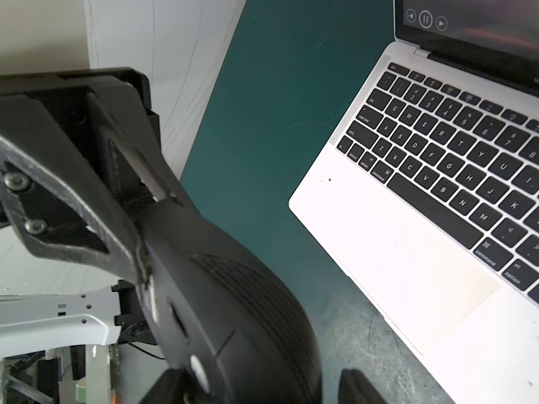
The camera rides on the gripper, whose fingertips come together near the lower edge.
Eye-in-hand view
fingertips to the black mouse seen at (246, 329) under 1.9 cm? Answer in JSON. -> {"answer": false}
